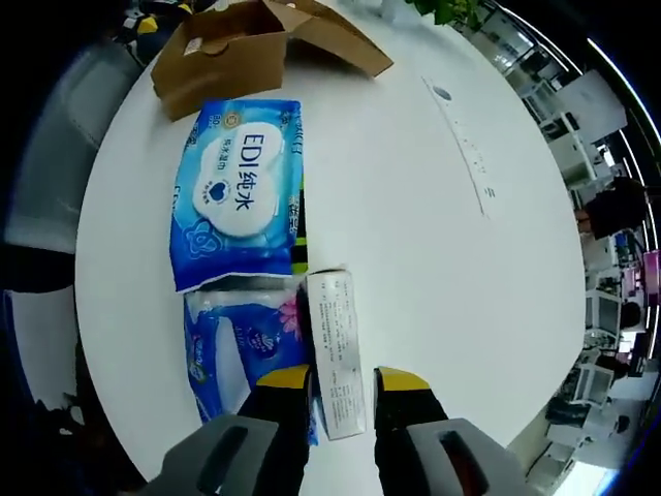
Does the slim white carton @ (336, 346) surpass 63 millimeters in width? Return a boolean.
false
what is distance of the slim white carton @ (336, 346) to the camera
about 124 millimeters
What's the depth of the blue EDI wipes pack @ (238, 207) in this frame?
about 150 millimeters
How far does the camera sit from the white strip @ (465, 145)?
about 265 millimeters
